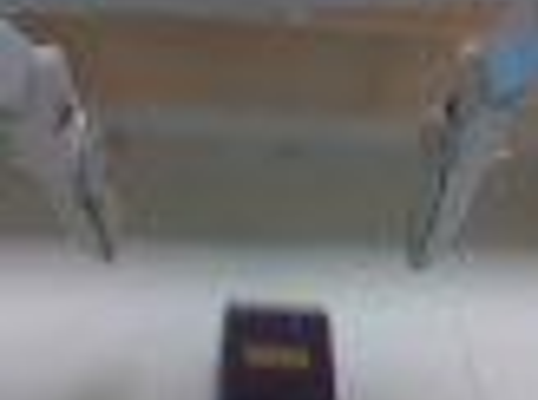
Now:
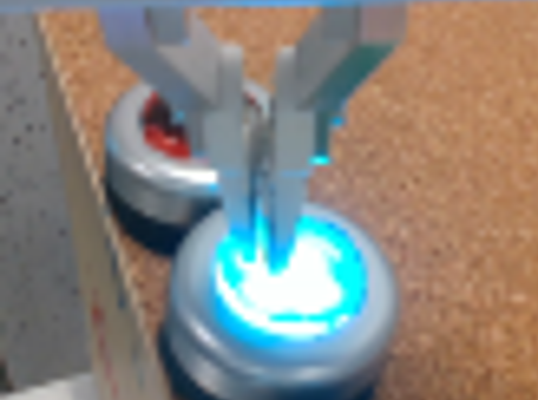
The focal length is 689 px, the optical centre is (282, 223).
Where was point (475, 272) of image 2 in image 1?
out of view
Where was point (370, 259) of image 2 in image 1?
out of view
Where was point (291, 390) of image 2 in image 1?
out of view
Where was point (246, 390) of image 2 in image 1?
out of view
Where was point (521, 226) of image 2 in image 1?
out of view
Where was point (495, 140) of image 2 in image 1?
out of view
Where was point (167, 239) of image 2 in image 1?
out of view
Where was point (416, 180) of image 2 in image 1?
out of view
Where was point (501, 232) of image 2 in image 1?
out of view
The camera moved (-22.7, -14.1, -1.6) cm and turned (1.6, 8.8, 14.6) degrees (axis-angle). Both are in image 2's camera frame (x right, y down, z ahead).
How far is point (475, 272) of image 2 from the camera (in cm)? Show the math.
Same point in image 1: out of view, so can't triangulate
Estimated depth ≈ 26.0 cm
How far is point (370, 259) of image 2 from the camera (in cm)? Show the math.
Same point in image 1: out of view, so can't triangulate
Estimated depth ≈ 20.7 cm
